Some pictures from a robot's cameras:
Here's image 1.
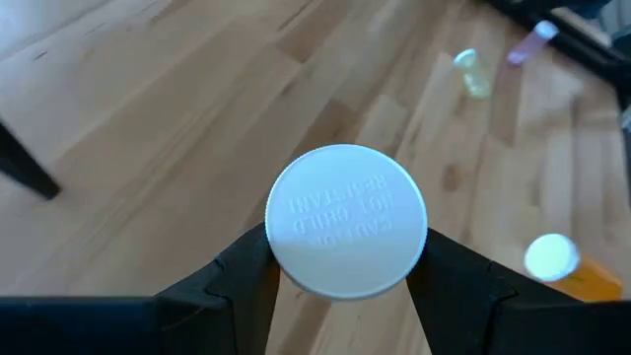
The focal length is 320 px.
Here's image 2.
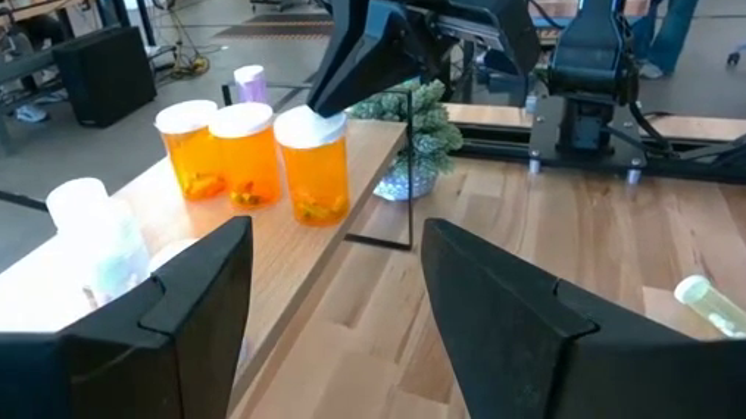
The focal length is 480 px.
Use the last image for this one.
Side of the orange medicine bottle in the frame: left.
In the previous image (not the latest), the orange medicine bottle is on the right.
